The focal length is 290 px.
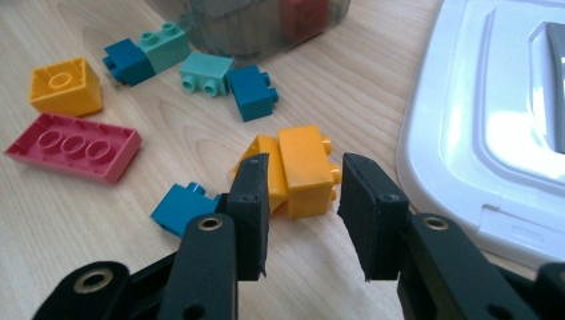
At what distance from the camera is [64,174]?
0.527 ft

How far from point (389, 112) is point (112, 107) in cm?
17.8

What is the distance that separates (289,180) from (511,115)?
142mm

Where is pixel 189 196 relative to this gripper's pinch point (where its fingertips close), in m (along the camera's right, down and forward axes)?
(-0.051, 0.011, 0.022)

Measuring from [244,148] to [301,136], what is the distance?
5.3cm

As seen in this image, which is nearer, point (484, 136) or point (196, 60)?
point (484, 136)

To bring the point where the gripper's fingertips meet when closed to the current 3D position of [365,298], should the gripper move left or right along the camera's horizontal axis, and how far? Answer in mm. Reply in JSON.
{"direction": "right", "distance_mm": 26}

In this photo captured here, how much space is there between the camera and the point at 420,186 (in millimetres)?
136

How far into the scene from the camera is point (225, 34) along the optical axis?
0.577ft

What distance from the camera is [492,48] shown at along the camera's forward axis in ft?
0.64

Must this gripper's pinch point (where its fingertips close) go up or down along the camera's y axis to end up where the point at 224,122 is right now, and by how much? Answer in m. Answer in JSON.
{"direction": "up", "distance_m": 0.030}

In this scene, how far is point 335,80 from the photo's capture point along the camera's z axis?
0.20m

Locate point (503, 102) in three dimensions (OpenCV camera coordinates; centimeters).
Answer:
(12.8, -3.4, 16.7)

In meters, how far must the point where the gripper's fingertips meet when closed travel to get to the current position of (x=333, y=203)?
0.04

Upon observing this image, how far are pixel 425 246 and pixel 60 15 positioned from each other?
0.34 metres

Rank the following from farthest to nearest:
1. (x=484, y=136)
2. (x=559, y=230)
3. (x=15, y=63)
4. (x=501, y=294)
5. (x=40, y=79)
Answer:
1. (x=15, y=63)
2. (x=40, y=79)
3. (x=484, y=136)
4. (x=559, y=230)
5. (x=501, y=294)

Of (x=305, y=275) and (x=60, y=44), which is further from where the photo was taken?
(x=60, y=44)

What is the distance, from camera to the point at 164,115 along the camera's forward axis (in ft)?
0.60

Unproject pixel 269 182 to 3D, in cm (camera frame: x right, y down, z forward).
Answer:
(-0.4, 0.8, 10.9)

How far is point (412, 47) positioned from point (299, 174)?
16.5 cm

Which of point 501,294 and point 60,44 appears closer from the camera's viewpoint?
point 501,294

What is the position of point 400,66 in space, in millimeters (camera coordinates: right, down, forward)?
(83, -65, 201)

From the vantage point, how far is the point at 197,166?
0.16 m

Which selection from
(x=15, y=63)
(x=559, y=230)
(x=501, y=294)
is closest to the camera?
(x=501, y=294)

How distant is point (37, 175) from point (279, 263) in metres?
0.14

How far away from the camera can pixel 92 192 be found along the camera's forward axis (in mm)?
154

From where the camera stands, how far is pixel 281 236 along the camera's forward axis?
0.447ft
